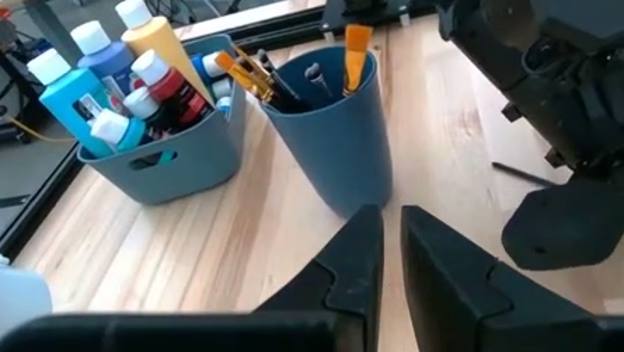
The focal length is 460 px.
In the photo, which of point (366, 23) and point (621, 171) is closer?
point (621, 171)

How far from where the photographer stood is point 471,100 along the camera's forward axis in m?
0.437

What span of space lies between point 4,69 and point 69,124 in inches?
111.02

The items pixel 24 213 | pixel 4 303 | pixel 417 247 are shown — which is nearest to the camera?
pixel 417 247

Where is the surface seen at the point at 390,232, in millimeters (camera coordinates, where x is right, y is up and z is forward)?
(62, -44, 354)

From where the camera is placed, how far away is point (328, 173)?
0.332 metres

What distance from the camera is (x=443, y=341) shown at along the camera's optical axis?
7.4cm

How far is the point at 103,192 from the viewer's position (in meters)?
0.533

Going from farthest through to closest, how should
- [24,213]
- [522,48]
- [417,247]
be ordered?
[24,213], [522,48], [417,247]

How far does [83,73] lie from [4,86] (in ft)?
9.087

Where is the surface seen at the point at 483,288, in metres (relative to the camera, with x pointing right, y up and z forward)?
(0.025, -0.016, 0.064)

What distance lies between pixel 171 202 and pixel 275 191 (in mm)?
116

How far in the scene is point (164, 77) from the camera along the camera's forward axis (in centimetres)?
43.0

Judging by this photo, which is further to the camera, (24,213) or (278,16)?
(278,16)

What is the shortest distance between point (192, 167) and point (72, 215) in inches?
6.88

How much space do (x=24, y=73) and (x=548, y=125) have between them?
3.252 meters

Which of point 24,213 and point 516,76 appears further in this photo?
point 24,213

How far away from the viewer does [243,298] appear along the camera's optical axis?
0.357 meters

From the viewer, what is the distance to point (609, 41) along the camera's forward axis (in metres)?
0.168

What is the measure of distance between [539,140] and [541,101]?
0.445 ft

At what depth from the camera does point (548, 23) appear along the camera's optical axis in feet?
0.561

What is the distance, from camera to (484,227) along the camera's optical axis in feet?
1.076

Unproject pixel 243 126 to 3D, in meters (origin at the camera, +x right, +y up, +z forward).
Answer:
(-0.076, 0.056, 0.517)
